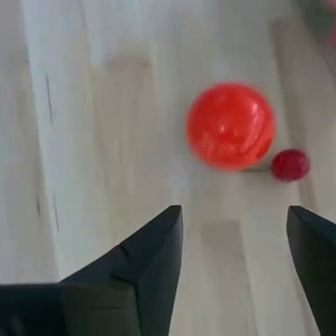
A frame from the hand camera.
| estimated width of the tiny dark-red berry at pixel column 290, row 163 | 2.4 cm |
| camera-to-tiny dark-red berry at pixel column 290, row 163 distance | 19.3 cm |
